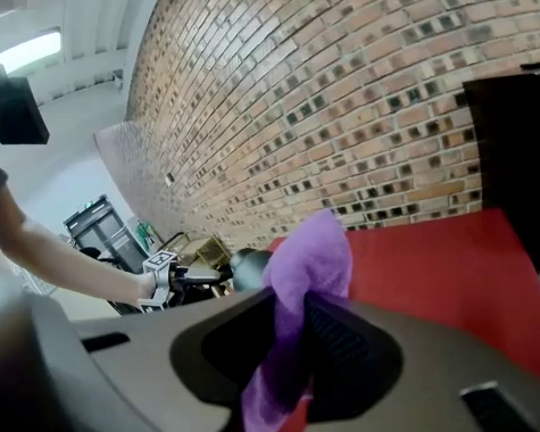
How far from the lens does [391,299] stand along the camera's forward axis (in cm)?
27.3

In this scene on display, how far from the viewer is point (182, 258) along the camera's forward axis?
6.871ft

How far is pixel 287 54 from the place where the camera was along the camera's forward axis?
0.485 m

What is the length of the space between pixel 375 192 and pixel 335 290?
67.0 cm

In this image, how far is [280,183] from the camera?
0.898m

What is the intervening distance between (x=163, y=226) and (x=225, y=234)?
2.381m

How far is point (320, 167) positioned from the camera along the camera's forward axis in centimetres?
71.0

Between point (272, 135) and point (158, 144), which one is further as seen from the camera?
point (158, 144)

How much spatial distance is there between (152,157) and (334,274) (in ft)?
7.290

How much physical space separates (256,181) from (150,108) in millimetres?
1257

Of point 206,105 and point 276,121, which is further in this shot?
point 206,105

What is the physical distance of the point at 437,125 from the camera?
356 millimetres

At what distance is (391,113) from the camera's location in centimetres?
42.6

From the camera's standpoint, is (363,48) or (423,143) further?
(423,143)

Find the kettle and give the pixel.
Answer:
(248, 265)

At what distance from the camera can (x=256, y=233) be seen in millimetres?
1338

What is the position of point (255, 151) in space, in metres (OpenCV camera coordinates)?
(-0.082, -0.337, 0.863)

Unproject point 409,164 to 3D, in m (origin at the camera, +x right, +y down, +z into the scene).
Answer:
(0.507, -0.182, 0.485)
